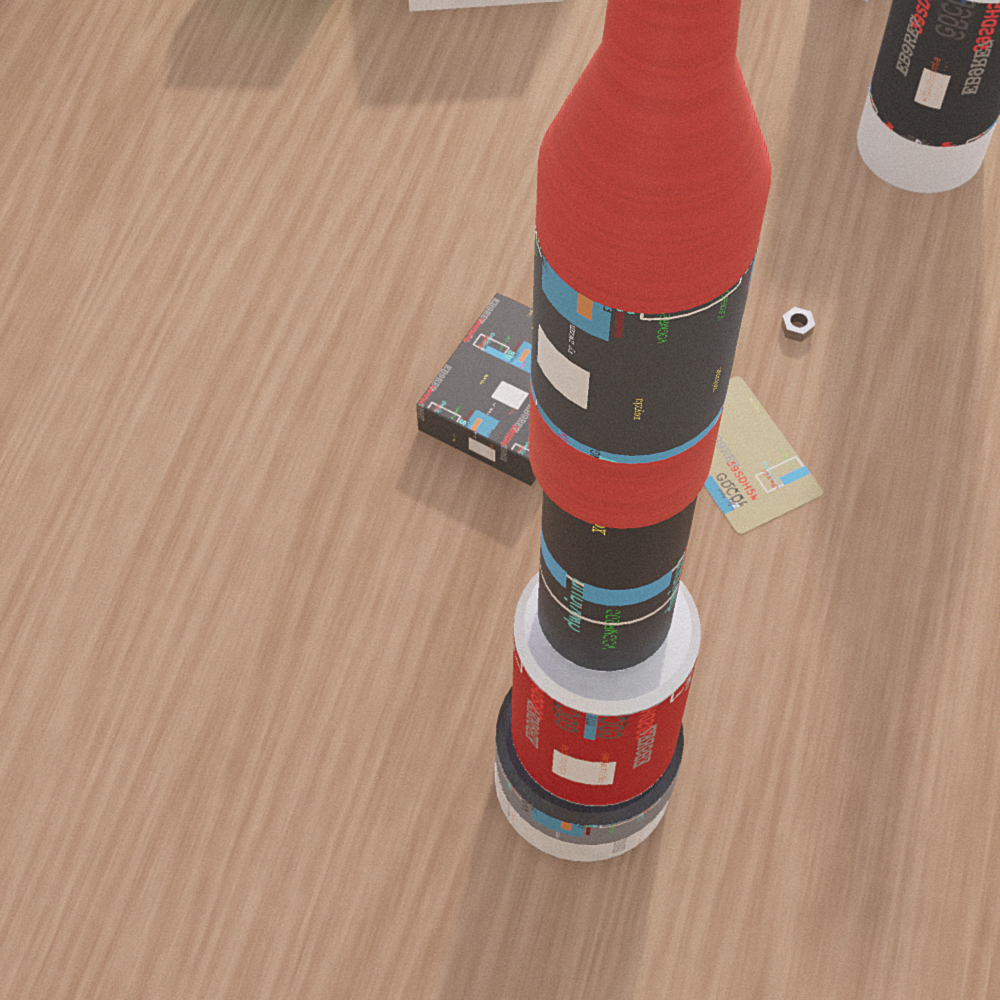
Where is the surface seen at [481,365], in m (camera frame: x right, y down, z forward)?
(-0.010, -0.072, 0.925)

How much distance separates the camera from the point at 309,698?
857mm

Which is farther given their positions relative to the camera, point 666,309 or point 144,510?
point 144,510

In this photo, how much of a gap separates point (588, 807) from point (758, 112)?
48.9 centimetres

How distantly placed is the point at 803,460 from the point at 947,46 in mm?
234

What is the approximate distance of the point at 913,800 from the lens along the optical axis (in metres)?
0.832

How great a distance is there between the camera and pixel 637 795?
754 mm

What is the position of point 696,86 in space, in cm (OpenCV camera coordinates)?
(4.5, -9.5, 39.6)

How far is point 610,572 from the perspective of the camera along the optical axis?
59.2 centimetres

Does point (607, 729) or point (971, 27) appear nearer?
point (607, 729)

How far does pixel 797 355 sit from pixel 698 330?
0.516 m

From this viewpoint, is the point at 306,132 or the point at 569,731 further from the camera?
the point at 306,132

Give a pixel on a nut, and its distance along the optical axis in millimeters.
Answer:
(801, 318), 969 millimeters

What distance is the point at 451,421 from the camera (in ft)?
2.979

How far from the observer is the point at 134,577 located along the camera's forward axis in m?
0.891

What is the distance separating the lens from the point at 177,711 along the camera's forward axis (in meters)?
0.854

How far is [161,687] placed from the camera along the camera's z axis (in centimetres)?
86.0

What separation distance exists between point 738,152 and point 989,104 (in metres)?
0.602
